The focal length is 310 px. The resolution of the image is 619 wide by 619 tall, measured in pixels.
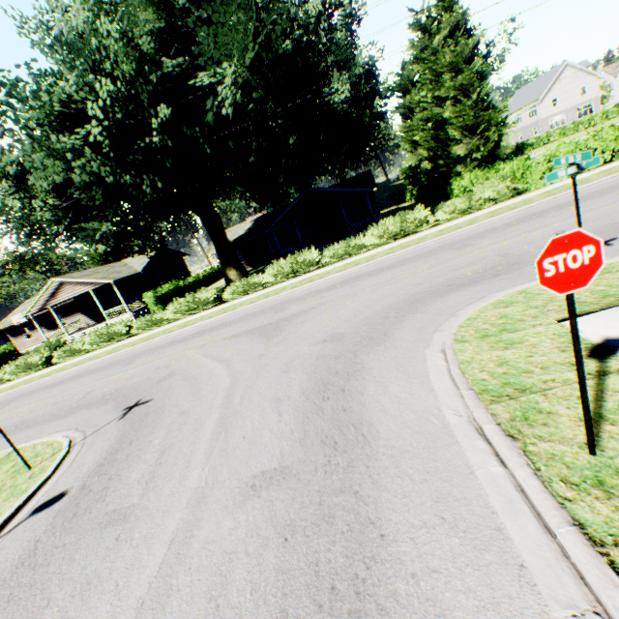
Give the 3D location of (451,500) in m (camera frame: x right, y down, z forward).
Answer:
(1.53, 2.06, 3.34)

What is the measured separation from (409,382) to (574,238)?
355 cm

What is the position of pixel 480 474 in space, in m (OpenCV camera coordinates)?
(1.93, 1.86, 3.50)

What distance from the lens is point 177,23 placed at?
20672 millimetres

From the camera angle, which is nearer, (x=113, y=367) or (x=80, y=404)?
(x=80, y=404)

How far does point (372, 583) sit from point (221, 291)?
27551 millimetres

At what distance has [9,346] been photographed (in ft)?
128

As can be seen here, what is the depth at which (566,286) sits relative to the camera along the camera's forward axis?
261cm

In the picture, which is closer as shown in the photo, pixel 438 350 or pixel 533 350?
pixel 533 350

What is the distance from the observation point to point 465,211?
18266mm

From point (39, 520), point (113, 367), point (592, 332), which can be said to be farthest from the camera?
point (113, 367)

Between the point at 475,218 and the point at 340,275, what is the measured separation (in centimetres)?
784

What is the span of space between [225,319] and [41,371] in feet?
56.1

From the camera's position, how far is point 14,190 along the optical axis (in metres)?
18.8

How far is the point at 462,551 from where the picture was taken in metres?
2.87

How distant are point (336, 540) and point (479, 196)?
65.0ft

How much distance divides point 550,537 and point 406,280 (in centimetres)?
888

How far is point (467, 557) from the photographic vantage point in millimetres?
2814

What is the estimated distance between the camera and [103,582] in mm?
3980

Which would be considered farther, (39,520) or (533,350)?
(39,520)

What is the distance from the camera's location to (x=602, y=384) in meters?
3.87

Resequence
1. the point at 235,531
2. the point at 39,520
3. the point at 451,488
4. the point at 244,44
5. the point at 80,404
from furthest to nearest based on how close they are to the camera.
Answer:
the point at 244,44 → the point at 80,404 → the point at 39,520 → the point at 235,531 → the point at 451,488

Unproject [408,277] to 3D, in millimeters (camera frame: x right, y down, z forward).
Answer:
(3639, -1189, 11359)
